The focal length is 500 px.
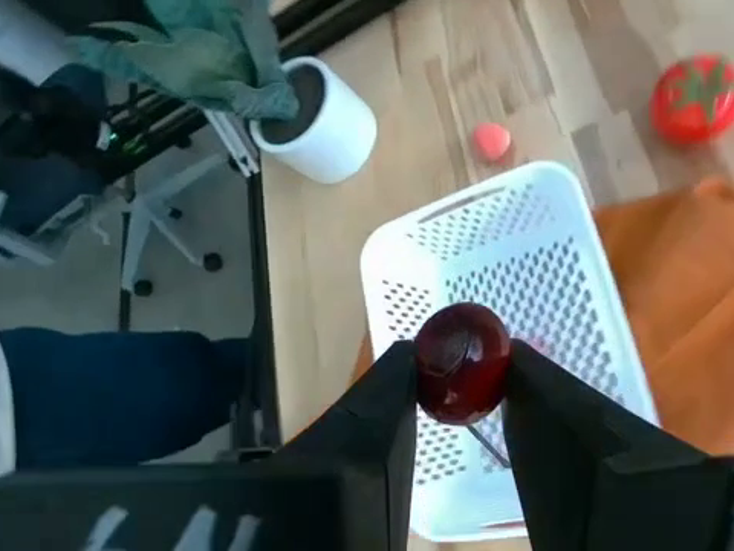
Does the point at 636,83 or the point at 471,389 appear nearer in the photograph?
the point at 471,389

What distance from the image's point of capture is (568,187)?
0.903 ft

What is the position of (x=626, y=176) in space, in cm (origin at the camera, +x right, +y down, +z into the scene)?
(18.8, -7.2, 34.1)

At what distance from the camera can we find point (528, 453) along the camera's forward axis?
80 millimetres

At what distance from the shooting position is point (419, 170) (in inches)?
17.50

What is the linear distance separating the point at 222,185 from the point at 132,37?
5.373 ft

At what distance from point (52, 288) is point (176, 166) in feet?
3.15

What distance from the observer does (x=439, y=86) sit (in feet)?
1.49

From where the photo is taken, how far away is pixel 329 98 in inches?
16.81

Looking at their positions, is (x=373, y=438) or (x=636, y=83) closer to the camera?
(x=373, y=438)

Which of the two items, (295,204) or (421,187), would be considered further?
(295,204)

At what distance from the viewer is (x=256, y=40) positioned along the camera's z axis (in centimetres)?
36.0

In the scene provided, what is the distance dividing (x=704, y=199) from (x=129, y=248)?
2033mm

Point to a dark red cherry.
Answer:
(462, 363)

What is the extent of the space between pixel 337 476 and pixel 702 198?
0.32 m

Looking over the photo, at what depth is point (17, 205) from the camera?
1499mm

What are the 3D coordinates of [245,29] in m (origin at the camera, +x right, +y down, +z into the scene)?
(-0.083, -0.171, 0.353)

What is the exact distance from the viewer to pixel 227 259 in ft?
6.04
